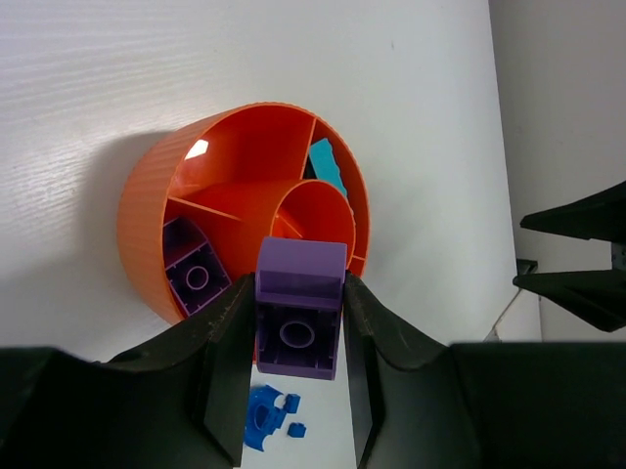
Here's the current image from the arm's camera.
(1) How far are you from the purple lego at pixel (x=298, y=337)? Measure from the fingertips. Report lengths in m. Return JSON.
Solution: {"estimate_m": 0.021}
